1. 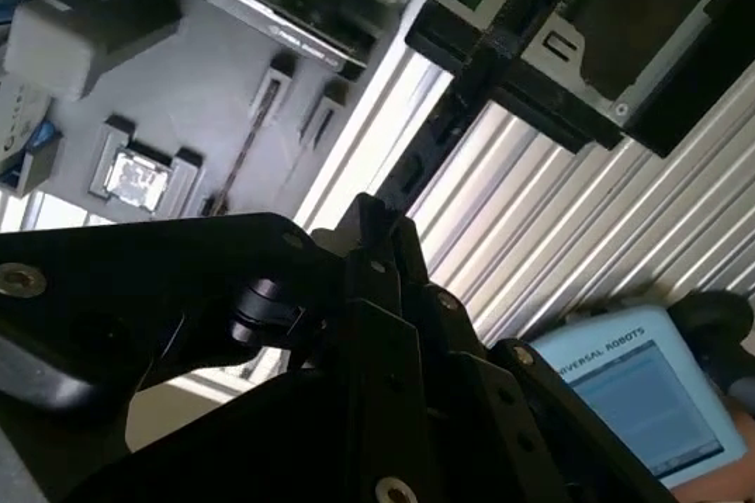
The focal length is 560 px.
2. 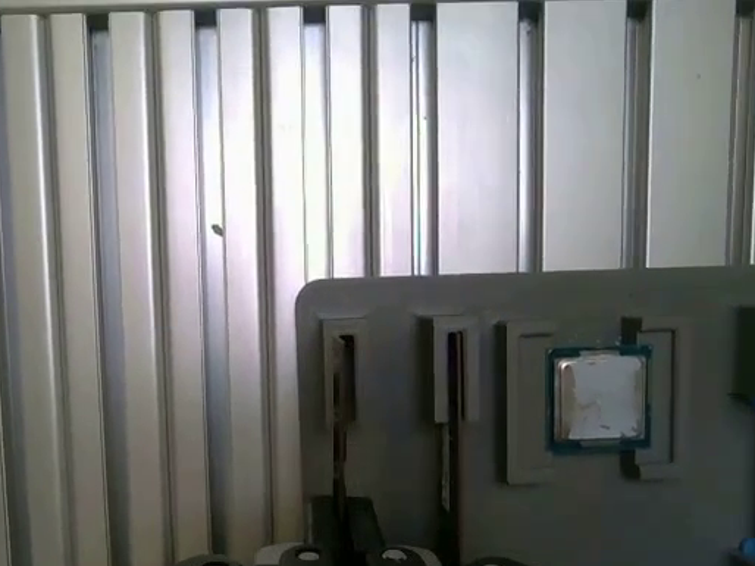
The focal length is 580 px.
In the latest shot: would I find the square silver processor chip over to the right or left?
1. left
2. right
2
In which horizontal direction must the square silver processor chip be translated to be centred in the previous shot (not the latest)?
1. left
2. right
2
